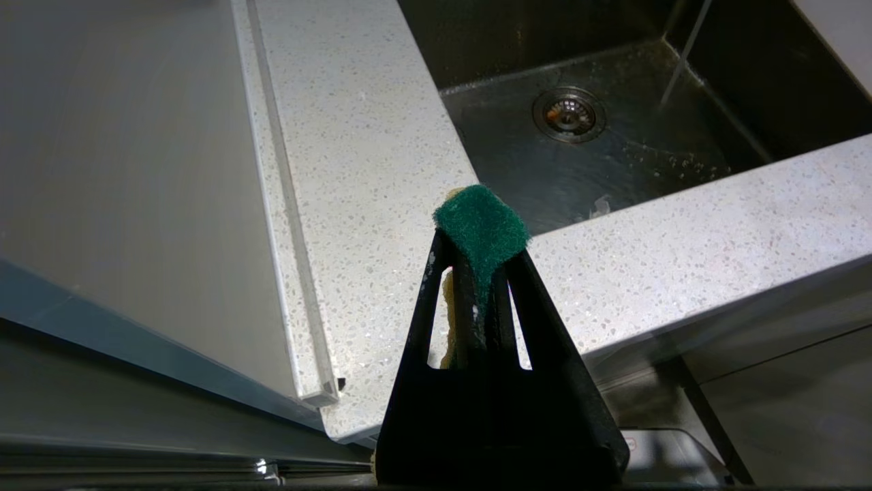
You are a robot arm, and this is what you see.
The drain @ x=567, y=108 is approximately 0.12 m in width.
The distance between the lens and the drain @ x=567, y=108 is 0.72 m.
